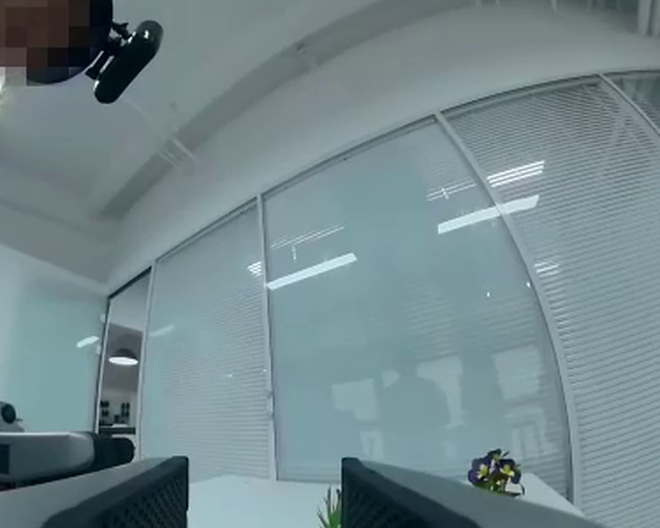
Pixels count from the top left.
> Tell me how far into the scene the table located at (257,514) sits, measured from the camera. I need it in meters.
0.47 meters
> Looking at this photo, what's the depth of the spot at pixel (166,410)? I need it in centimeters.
119 centimeters
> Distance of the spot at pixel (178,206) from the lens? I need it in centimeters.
203 centimeters
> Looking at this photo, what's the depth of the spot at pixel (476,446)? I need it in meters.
0.72 meters
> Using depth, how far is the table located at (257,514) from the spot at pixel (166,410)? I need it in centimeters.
108 centimeters
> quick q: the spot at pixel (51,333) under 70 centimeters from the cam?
no
